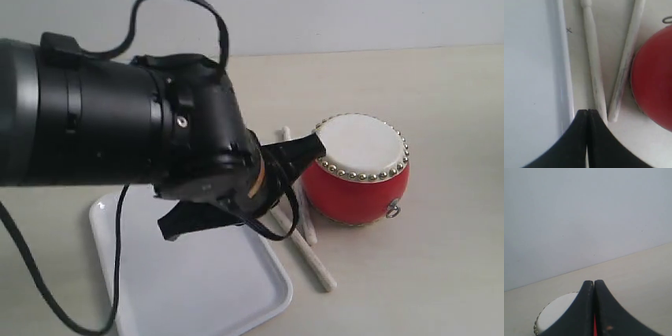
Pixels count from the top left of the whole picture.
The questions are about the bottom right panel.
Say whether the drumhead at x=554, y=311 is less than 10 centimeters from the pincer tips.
No.
